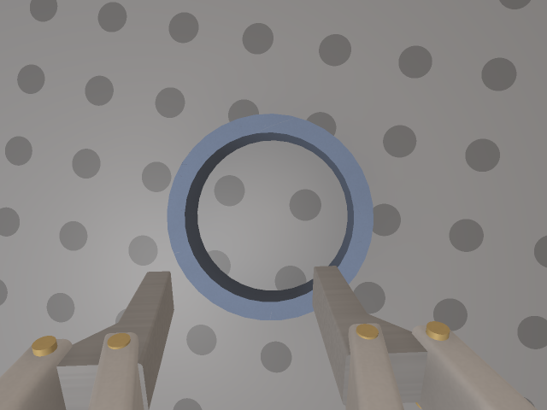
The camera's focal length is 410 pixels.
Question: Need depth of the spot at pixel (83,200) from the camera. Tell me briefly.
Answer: 21.4 centimetres, roughly.

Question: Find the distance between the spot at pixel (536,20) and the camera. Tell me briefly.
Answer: The camera is 20.0 centimetres from the spot at pixel (536,20).

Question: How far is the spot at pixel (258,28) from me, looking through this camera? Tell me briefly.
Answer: 20.7 centimetres, roughly.

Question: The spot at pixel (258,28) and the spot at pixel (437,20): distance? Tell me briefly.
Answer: Looks like 8.7 centimetres.

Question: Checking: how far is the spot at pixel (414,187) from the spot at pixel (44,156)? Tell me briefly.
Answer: It comes to 19.2 centimetres.

